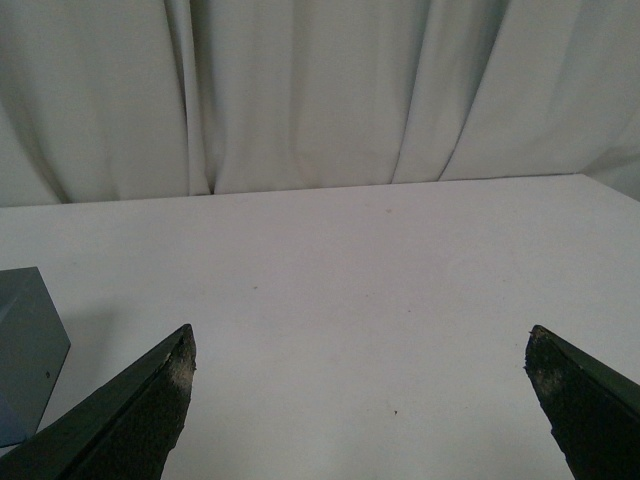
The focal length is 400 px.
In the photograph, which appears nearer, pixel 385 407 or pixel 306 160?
pixel 385 407

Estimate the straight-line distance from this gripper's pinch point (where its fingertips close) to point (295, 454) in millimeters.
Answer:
196

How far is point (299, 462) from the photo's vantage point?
0.832 feet

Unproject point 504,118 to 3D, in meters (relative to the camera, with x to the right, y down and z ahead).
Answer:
(0.275, -0.189, 0.592)

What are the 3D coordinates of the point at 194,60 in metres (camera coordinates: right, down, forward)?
(-0.157, -0.230, 0.493)

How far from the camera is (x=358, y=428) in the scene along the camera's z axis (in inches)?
10.79

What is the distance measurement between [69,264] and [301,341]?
298 mm

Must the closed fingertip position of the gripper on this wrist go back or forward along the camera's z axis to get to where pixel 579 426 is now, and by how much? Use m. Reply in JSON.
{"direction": "back", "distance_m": 0.019}

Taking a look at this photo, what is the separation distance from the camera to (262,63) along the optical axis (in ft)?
1.658

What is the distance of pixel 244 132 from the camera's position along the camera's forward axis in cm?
56.1

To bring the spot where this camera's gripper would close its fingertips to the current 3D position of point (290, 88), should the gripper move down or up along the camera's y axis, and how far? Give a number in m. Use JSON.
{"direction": "up", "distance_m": 0.232}

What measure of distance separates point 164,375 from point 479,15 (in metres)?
0.588

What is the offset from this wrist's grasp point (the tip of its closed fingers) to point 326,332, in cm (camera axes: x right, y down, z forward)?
(-0.2, 5.6, 25.6)

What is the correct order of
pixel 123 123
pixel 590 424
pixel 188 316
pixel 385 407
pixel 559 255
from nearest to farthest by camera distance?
pixel 590 424 < pixel 385 407 < pixel 188 316 < pixel 559 255 < pixel 123 123

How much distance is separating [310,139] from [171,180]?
21.6 centimetres

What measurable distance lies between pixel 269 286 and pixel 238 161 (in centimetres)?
25.0

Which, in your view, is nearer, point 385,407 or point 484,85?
point 385,407

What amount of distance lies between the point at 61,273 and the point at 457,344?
42.0 centimetres

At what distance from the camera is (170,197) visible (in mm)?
611

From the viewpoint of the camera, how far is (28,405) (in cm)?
27.0

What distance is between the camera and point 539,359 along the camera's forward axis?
0.310ft

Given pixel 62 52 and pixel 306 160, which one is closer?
pixel 62 52

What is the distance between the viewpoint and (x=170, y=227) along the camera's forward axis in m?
0.526

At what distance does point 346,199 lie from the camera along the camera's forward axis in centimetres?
60.5

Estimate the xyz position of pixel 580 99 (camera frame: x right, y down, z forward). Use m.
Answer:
(0.389, -0.218, 0.590)

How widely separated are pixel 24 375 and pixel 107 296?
0.464ft

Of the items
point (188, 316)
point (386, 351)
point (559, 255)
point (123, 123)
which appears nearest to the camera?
point (386, 351)
